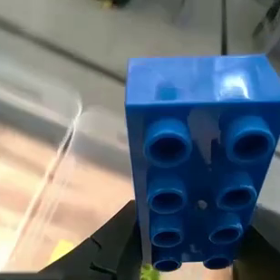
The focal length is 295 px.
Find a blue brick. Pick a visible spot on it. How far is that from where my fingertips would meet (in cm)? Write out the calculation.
Where the fingertips would meet: at (189, 214), depth ≈ 10.9 cm
Blue brick: at (201, 163), depth ≈ 7.0 cm
Forward = object depth - fingertip depth = 7.0 - 10.9 = -3.9 cm
Right of the fingertips ≈ -0.1 cm
Down from the fingertips ≈ -1.9 cm
Distance = sqrt(forward^2 + right^2 + down^2) = sqrt((-3.9)^2 + (-0.1)^2 + (-1.9)^2) = 4.3 cm
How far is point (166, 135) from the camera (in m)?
0.06
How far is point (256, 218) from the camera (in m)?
0.09
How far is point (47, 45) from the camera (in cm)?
184.8
